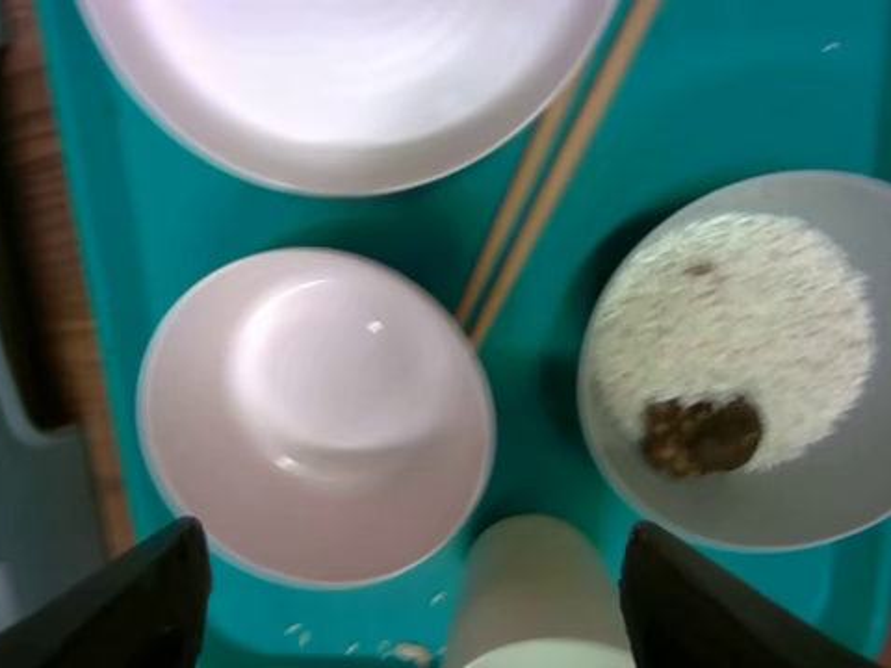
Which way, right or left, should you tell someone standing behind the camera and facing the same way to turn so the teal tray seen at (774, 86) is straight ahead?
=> right
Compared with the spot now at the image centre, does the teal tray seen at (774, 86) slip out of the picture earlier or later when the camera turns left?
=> earlier
